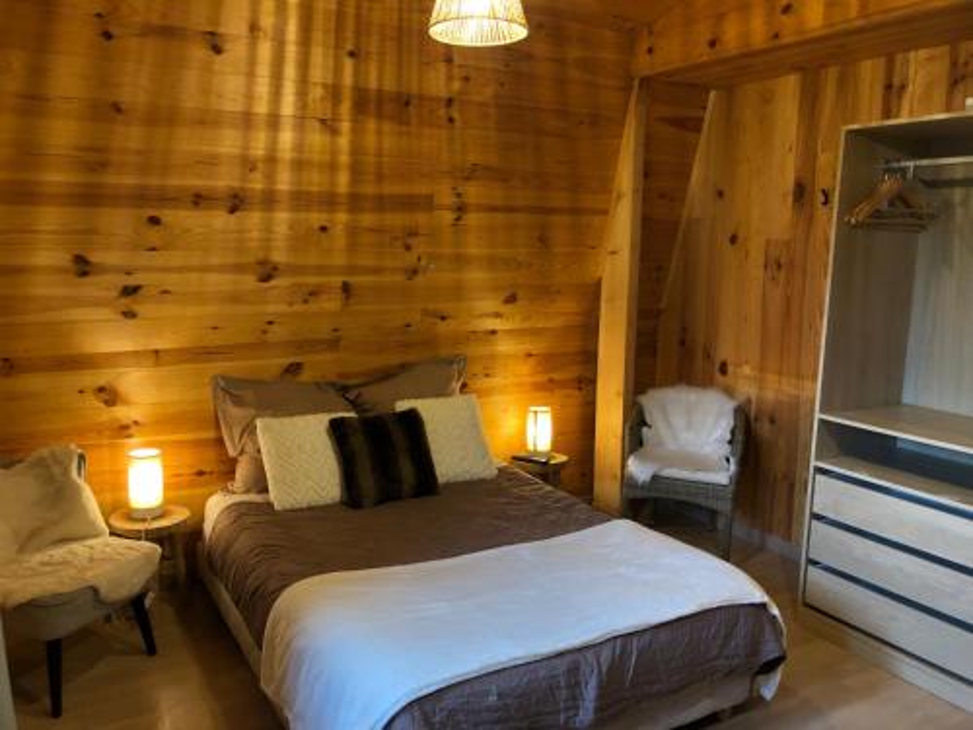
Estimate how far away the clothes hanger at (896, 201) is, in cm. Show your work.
Opposite edges: (845, 217), (935, 217)
Physical span ≈ 32.1 cm
Span in the image = 935 - 845 = 90 px
Focal length ≈ 830 px
Depth = focal length × physical span / span in the image = 830 × 32.1 / 90 = 296.0 cm
